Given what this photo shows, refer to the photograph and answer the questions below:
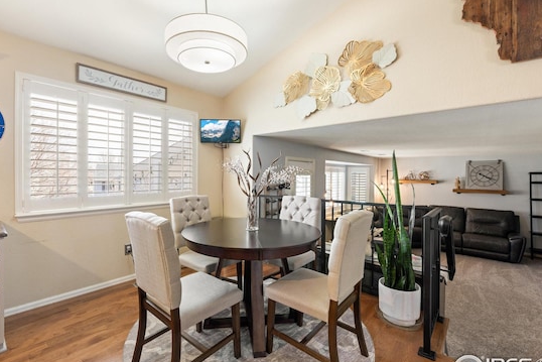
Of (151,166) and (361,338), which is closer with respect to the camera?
(361,338)

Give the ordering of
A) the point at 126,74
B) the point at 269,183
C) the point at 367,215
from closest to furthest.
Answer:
the point at 367,215, the point at 269,183, the point at 126,74

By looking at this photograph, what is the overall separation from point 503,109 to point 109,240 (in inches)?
155

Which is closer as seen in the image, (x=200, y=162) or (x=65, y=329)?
(x=65, y=329)

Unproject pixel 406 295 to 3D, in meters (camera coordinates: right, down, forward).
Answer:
(1.13, 0.97, 2.26)

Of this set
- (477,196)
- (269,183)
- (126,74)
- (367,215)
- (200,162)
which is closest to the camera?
(367,215)

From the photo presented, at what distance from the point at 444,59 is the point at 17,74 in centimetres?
367

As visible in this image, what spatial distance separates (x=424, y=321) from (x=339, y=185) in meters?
4.88

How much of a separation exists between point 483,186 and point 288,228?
5.92 meters

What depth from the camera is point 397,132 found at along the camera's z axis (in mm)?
3275

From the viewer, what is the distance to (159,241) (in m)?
1.34

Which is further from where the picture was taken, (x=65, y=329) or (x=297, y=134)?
(x=297, y=134)

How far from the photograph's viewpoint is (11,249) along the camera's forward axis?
2.17m

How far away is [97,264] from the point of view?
2712 millimetres

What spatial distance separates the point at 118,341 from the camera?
1.91 metres

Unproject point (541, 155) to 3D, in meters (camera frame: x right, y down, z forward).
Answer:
(5.46, -0.52, 5.62)

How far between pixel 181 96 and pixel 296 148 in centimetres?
199

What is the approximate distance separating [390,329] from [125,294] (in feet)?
8.54

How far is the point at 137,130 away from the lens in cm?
299

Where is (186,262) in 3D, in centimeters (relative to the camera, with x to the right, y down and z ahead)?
(-82, 78, 241)

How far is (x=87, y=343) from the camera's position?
187cm

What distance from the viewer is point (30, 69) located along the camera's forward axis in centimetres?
222

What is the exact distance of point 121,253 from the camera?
2.92 m
